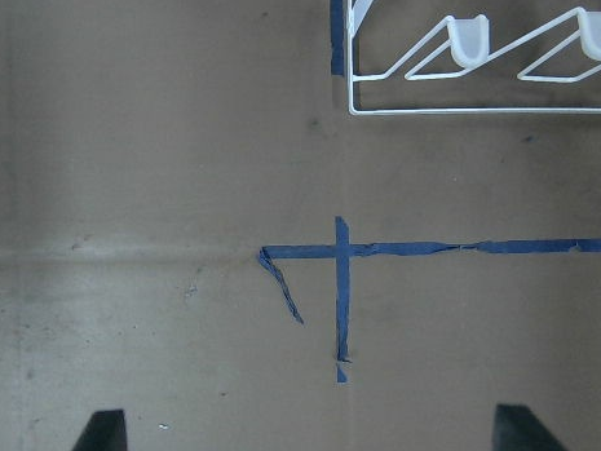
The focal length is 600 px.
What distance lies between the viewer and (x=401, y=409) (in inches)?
18.73

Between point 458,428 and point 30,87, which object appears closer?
point 30,87

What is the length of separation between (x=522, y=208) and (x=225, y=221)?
0.748 ft

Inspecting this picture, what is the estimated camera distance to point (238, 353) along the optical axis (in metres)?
0.467

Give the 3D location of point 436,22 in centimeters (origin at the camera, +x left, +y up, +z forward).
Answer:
(-10.3, 15.5, 46.0)

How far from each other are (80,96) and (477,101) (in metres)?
0.304

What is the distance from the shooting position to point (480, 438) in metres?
0.480

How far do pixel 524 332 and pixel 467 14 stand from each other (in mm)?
247

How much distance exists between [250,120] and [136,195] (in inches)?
4.14

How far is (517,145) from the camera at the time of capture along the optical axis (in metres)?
0.469

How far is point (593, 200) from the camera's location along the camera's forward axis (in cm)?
47.4

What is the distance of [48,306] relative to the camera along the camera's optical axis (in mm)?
458

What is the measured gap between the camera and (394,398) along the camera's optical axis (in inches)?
18.70

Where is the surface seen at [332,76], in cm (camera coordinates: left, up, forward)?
(-2.5, 11.4, 45.9)

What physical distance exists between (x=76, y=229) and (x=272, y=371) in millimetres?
187

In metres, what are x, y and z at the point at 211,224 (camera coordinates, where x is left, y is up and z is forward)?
(0.069, 0.001, 0.461)

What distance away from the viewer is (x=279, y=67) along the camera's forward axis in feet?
1.497

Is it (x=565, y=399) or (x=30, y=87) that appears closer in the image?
(x=30, y=87)

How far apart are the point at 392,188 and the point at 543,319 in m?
0.154

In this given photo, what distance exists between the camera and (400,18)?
1.504 ft
